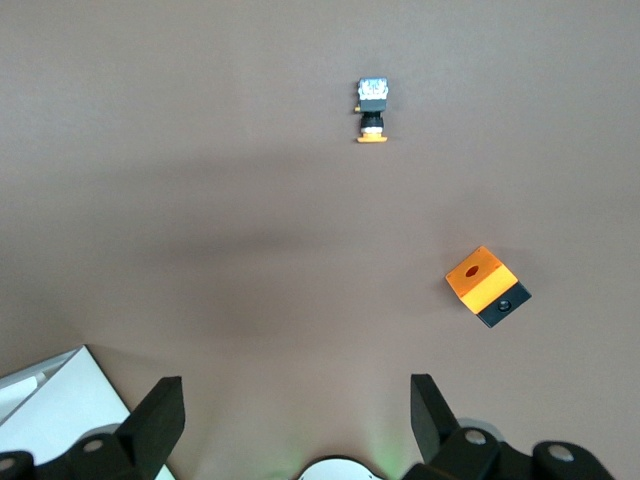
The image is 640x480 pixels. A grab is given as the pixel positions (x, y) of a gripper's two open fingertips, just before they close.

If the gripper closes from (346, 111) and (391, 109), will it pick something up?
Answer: Yes

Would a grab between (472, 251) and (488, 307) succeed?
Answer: No

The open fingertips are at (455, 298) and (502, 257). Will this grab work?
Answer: Yes

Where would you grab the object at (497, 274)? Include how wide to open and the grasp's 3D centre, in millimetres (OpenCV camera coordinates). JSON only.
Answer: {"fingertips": [[464, 307], [511, 266]], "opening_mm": 86, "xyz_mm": [229, 64, 535]}

